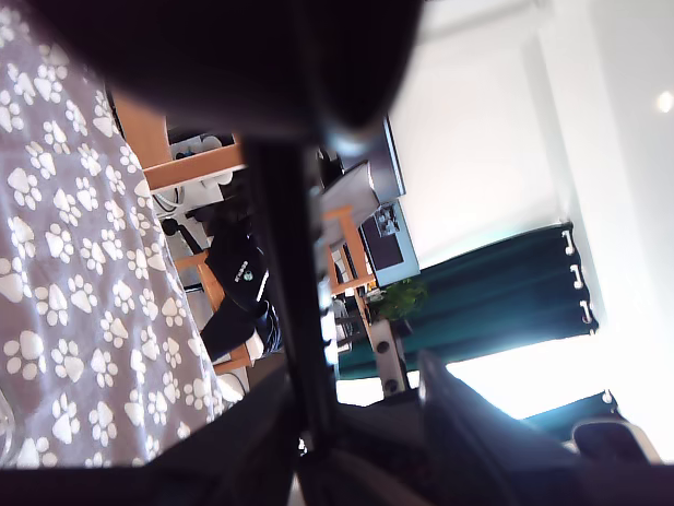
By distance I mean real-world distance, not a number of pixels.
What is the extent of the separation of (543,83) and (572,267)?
130.5 cm

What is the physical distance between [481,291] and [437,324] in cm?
40.2

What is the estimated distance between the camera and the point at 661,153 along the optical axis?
2.631m

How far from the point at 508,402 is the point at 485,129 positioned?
2070 millimetres

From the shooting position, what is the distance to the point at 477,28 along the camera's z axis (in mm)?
3015

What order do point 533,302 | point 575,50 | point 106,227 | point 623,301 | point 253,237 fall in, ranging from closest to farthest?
point 106,227
point 253,237
point 575,50
point 623,301
point 533,302

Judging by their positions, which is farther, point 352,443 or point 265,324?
point 265,324

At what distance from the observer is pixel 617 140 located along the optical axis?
9.341 ft

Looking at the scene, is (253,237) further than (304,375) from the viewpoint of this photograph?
Yes

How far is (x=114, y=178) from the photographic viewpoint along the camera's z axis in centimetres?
52.5

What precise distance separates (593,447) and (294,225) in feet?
0.611

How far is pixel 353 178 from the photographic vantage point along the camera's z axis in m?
2.433

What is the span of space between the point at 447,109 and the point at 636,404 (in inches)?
96.49

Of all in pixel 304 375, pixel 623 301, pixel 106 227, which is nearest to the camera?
pixel 304 375

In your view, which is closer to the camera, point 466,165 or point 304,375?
point 304,375

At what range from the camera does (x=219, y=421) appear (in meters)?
0.096

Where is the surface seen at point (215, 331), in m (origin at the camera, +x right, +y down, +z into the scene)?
(-0.388, 0.252, 1.583)

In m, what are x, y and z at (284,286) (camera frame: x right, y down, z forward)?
(-0.010, 0.006, 0.094)

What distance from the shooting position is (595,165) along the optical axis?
305.7 cm

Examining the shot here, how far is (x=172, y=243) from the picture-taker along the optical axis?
2407mm

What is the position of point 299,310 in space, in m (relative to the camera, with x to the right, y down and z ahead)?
(-0.007, 0.011, 0.096)

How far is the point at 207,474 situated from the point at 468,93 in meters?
3.390

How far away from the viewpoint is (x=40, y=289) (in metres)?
0.367
